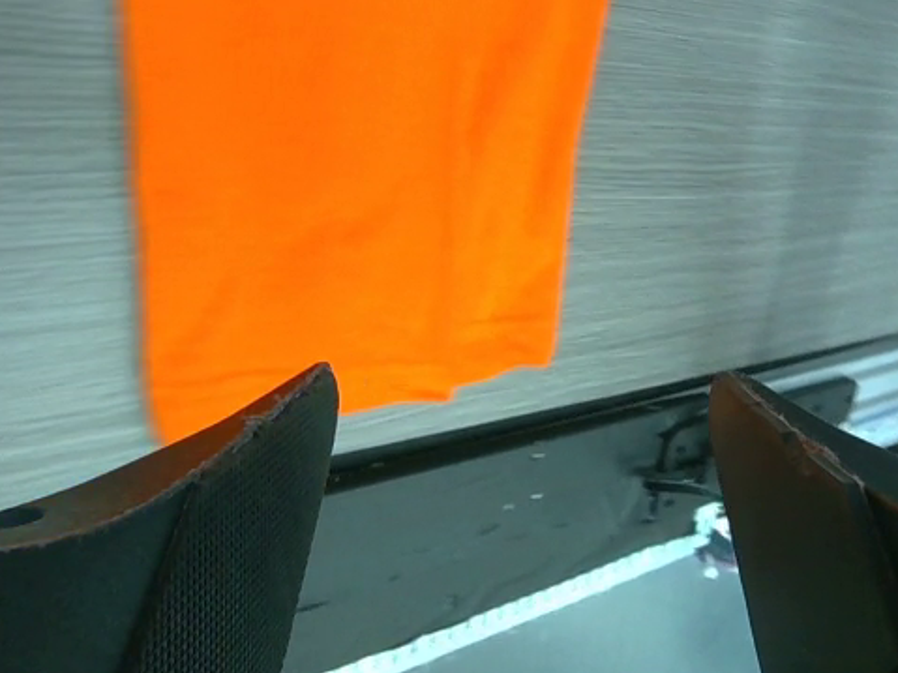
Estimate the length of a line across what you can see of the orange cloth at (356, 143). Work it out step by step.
Physical size ~ 17.7 cm
Opposite edges: (132, 143), (576, 143)
Size in the image = 576 - 132 = 444 px
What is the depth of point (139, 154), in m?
0.240
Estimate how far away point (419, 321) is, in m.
0.315
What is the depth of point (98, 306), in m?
0.252
